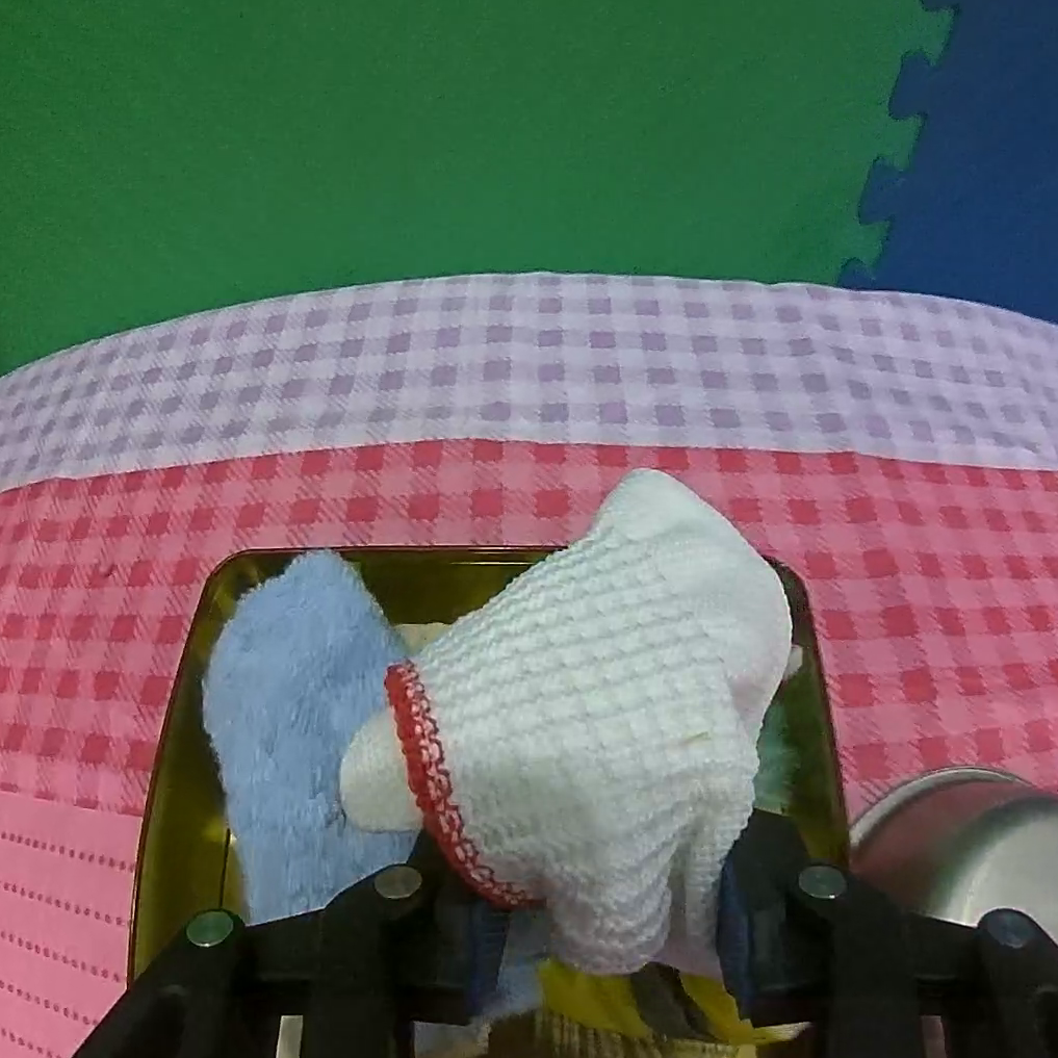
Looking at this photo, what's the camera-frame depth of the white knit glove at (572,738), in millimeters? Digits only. 81
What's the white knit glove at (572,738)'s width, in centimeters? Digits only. 5.2
